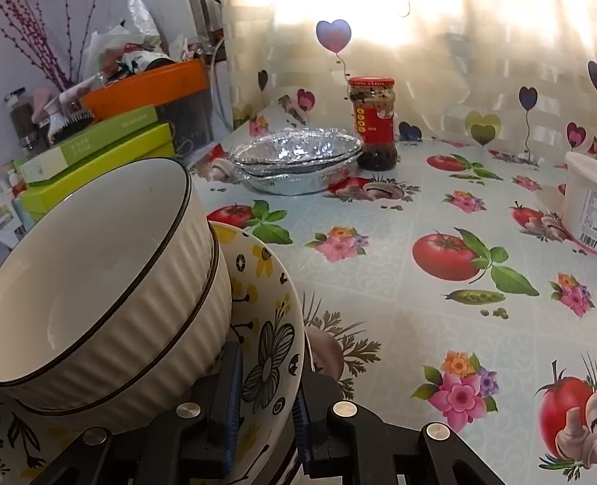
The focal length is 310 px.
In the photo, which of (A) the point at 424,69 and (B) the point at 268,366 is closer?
(B) the point at 268,366

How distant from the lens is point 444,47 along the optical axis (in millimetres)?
406

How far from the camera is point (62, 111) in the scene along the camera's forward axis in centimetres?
63.0

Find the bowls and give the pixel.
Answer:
[102, 291]

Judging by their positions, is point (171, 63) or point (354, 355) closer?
point (354, 355)

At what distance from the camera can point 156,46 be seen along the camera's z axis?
0.538 metres

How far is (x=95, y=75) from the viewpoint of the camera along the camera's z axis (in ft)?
1.636

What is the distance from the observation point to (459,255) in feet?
0.861

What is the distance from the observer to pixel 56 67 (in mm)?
548

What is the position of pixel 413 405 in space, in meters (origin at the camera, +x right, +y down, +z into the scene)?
(0.072, 0.095, 0.157)

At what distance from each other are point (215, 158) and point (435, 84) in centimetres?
40.8

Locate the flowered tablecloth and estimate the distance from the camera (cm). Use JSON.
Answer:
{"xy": [411, 321], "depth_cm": 20.9}

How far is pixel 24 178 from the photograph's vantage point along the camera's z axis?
1.219 ft

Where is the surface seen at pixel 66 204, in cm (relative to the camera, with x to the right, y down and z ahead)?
(-12.5, -2.4, 13.1)

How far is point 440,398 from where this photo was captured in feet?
0.514

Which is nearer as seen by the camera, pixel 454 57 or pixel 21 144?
pixel 454 57

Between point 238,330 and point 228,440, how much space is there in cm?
7.1

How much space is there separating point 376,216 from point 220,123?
1.724 ft

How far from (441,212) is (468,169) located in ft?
0.560
